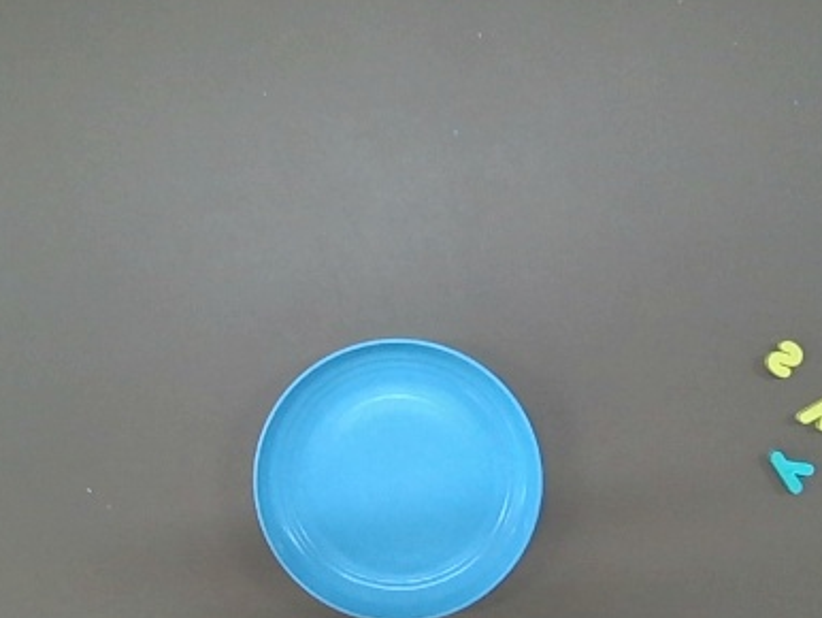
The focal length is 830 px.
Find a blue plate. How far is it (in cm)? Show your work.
Pixel: (397, 478)
Edge pixels: (254, 480), (541, 480)
Size in the image = 541 - 254 = 287 px
Actual size ≈ 19.7 cm
Depth = focal length * actual size / size in the image = 830 * 19.7 / 287 = 57.0 cm
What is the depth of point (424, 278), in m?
0.572
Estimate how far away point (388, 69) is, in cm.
55.6
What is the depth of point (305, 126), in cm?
56.1
